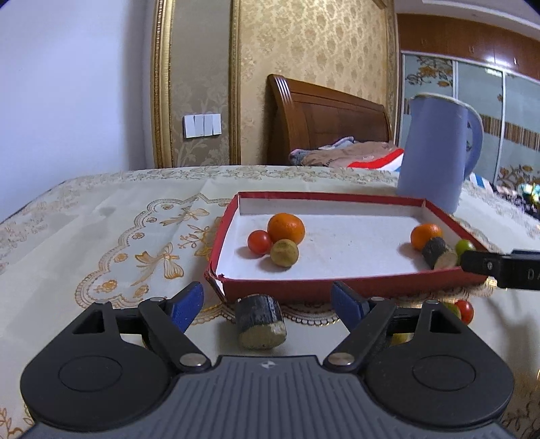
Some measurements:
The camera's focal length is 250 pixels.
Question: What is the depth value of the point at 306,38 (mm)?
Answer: about 1267 millimeters

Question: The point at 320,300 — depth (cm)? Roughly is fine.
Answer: about 21 centimeters

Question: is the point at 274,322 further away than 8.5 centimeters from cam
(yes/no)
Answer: yes

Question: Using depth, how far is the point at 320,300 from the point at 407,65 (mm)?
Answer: about 3995 millimeters

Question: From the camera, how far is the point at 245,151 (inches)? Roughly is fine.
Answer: about 47 inches

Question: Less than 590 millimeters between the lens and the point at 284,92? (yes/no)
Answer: no

